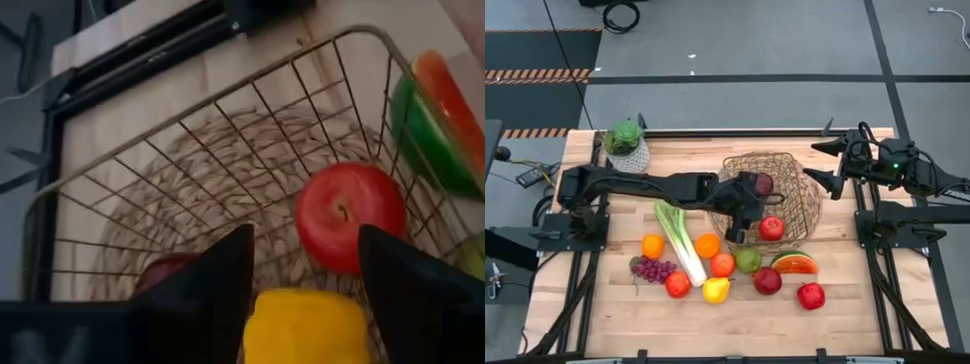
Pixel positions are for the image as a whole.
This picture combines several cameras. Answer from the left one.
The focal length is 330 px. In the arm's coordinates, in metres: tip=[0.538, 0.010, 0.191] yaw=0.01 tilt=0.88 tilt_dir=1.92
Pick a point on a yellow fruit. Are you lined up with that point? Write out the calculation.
Yellow fruit: pixel (304, 326)
Going straight down, the gripper lands at: (380, 303)
Gap right in the image ~ -0.041 m
Gap up in the image ~ -0.020 m
Image right, in the arm's axes = (cos(yaw), sin(yaw)) = (cos(0.01), sin(0.01)) = (1.000, 0.010)
Image up, in the arm's axes = (-sin(yaw), cos(yaw)) = (-0.010, 1.000)
Move = gap right * image right + gap up * image up = -0.041 * (1.000, 0.010) + (-0.020) * (-0.010, 1.000) = (-0.041, -0.020) m
New position = tip + move = (0.538, 0.010) + (-0.041, -0.020) = (0.497, -0.010) m
Distance to move = sqrt((-0.041)**2 + (-0.020)**2) = 0.046 m
Lined up (within 0.02 m)? 0.046 >= 0.02, so no
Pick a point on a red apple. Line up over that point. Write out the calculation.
Red apple: pixel (349, 214)
Going straight down, the gripper lands at: (380, 303)
Gap right in the image ~ -0.005 m
Gap up in the image ~ 0.047 m
Image right, in the arm's axes = (cos(yaw), sin(yaw)) = (cos(0.01), sin(0.01)) = (1.000, 0.010)
Image up, in the arm's axes = (-sin(yaw), cos(yaw)) = (-0.010, 1.000)
Move = gap right * image right + gap up * image up = -0.005 * (1.000, 0.010) + 0.047 * (-0.010, 1.000) = (-0.005, 0.047) m
New position = tip + move = (0.538, 0.010) + (-0.005, 0.047) = (0.533, 0.057) m
Distance to move = sqrt((-0.005)**2 + 0.047**2) = 0.047 m
Lined up before moving (within 0.02 m)? 0.047 >= 0.02, so no
